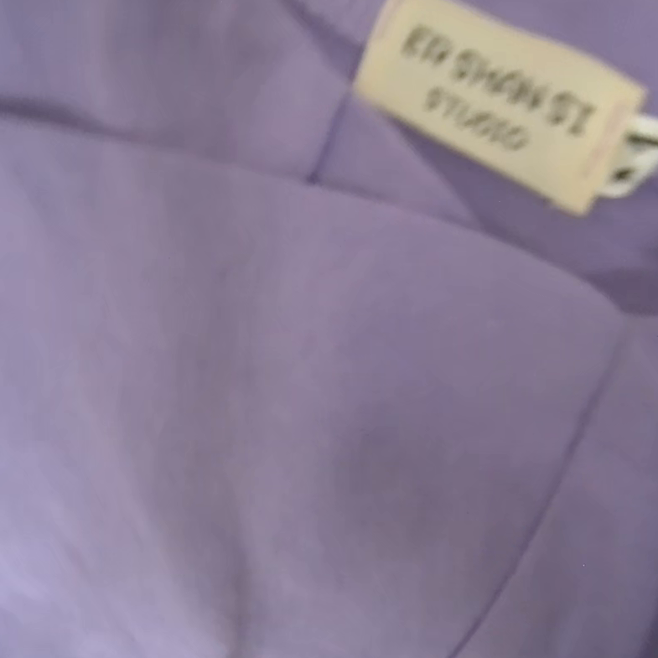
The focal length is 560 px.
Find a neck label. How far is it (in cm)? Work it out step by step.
Position in the image: (495, 95)
Endpoints: (375, 24), (635, 164)
Size in pixels = √((635 - 375)² + (164 - 24)²) = 295 px
Actual size ≈ 4.2 cm
Distance = focal length · actual size / size in pixels = 560 · 4.2 / 295 = 8.0 cm
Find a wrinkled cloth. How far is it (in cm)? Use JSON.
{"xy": [231, 426], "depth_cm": 9.9}
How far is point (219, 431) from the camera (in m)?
0.100
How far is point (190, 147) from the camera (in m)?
0.094
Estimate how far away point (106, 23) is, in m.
0.095
